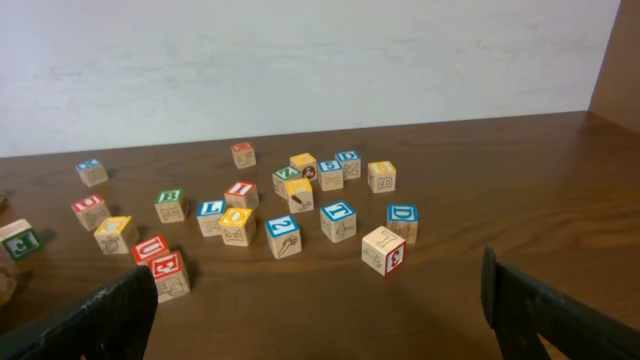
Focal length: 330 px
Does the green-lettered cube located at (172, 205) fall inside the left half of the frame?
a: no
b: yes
b
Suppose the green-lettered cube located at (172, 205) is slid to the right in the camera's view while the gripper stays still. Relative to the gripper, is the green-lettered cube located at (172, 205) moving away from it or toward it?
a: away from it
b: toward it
b
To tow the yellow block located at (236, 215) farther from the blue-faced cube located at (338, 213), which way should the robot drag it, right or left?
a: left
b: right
a
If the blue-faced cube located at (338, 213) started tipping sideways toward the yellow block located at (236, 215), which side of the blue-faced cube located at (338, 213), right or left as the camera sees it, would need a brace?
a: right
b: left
b
